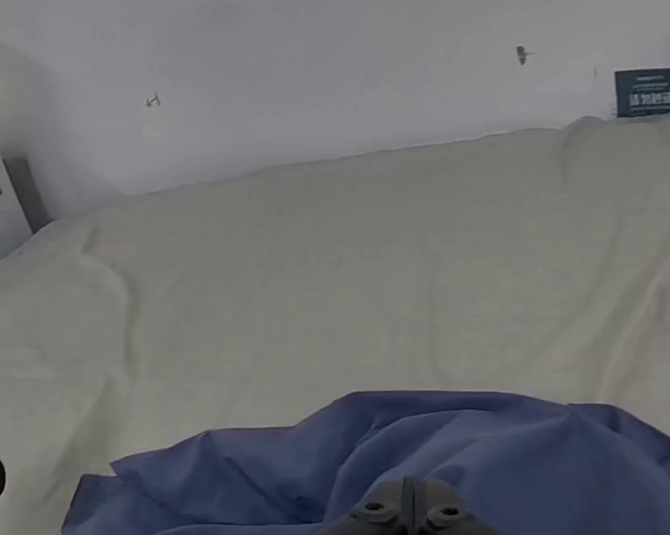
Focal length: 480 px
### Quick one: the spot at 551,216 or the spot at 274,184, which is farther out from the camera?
spot at 274,184

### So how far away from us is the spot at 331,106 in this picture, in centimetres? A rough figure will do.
114

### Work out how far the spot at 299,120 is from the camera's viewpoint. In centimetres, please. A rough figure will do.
118

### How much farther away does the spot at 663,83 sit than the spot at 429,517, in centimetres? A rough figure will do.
80

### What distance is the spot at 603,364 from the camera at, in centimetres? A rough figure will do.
32

